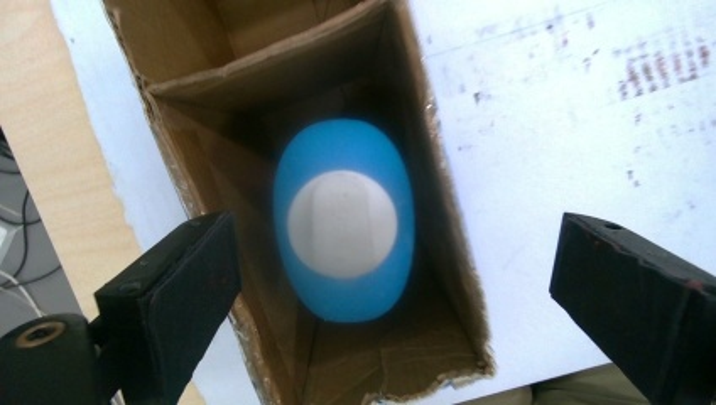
- How much more distant from the viewpoint is the spot at column 544, row 326 than the bottle @ column 343, row 221?
- 8.0 inches
- Given the spot at column 26, row 296 and the spot at column 76, row 215, return the one farther from the camera.
- The spot at column 26, row 296
- How far does the camera sit from the spot at column 254, row 264?
- 6.9 inches
- The spot at column 122, row 205 nearer to the lens than the spot at column 16, row 264?
- Yes
